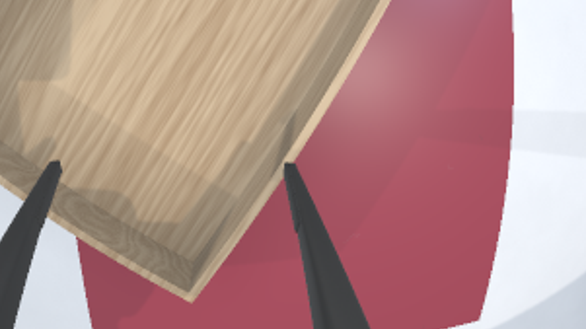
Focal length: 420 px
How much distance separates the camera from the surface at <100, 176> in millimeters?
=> Seen from the camera, the surface at <100, 176> lies at a depth of 165 millimetres.
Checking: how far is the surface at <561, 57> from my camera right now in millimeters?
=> The depth of the surface at <561, 57> is 193 millimetres.
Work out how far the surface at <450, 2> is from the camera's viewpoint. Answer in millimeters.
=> From where the picture was taken, the surface at <450, 2> is about 174 millimetres away.
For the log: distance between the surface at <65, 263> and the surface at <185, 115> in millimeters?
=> As the crow flies, the surface at <65, 263> to the surface at <185, 115> is 95 millimetres.
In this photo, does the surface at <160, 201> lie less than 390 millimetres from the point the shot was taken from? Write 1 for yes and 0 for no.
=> 1
